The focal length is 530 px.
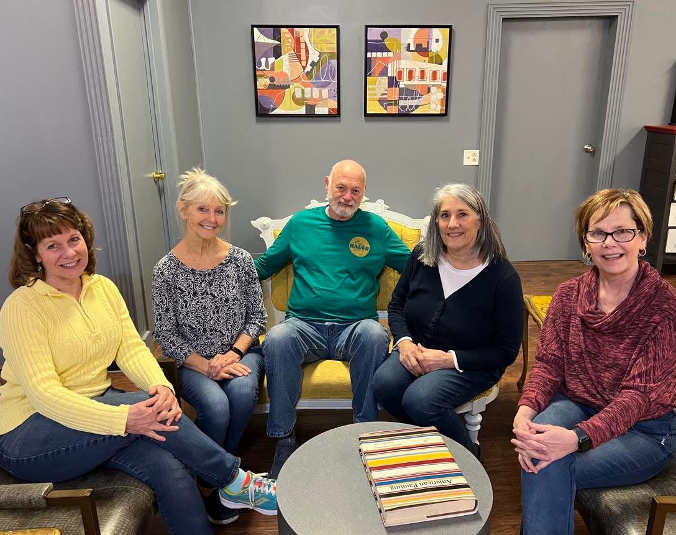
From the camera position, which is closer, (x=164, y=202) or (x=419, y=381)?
(x=419, y=381)

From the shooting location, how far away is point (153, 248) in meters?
3.23

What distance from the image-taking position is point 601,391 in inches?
60.2

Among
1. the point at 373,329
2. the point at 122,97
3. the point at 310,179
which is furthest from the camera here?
the point at 310,179

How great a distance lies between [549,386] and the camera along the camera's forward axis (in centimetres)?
161

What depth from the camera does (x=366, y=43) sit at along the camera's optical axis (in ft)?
12.6

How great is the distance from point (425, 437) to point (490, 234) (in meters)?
0.76

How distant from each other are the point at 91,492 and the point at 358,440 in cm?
70

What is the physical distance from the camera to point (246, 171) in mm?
4117

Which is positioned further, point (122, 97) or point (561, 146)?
point (561, 146)

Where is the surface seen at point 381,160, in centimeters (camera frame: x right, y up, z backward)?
(33, 83, -411)

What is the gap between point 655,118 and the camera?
4080 mm

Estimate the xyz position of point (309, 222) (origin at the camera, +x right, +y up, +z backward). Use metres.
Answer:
(-0.12, 0.19, -2.28)

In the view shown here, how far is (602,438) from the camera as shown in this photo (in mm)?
1402

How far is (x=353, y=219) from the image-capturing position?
2260mm

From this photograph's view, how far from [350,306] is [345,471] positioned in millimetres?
873

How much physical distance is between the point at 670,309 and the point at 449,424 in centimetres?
80

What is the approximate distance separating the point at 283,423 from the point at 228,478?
13.8 inches

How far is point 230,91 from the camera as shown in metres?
3.93

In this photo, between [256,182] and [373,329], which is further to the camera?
[256,182]

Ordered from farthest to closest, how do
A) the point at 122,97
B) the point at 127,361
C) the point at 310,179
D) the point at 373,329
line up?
1. the point at 310,179
2. the point at 122,97
3. the point at 373,329
4. the point at 127,361

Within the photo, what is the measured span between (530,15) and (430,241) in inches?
108

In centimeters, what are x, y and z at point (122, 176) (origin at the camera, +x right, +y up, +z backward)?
(-107, 45, -264)
